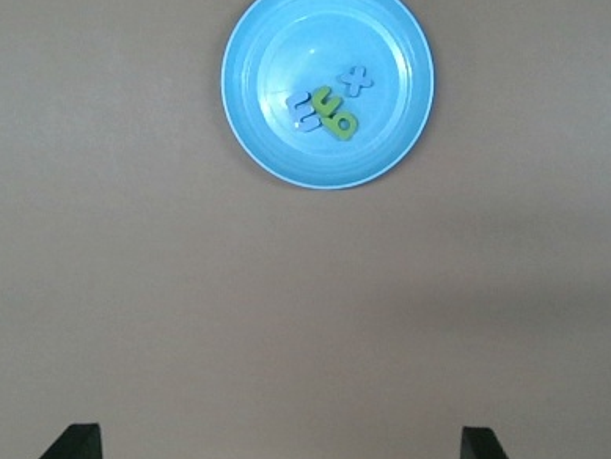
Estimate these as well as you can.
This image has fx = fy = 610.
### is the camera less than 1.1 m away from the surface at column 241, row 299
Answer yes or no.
Yes.

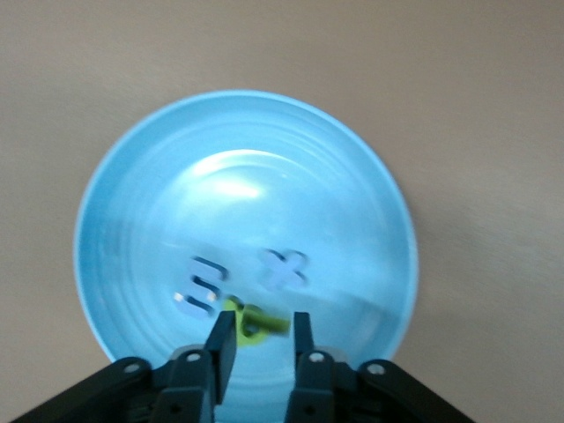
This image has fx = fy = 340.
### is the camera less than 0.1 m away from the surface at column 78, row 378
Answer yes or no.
No.

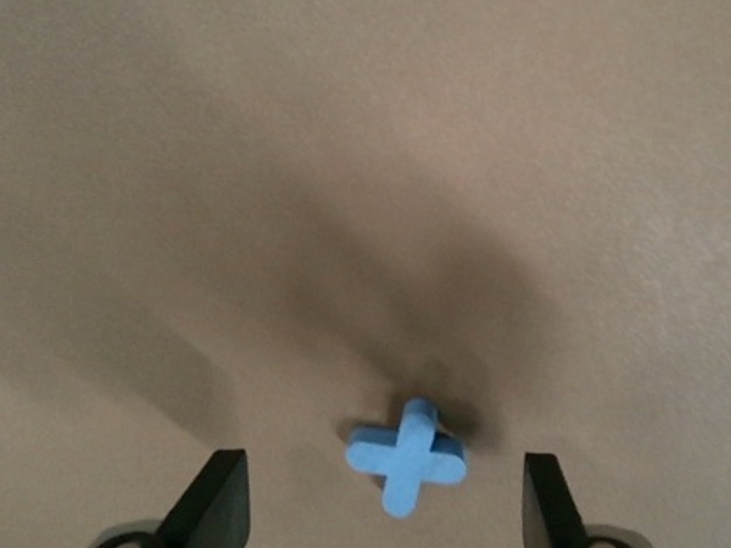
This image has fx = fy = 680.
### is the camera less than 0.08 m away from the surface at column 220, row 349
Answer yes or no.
No.

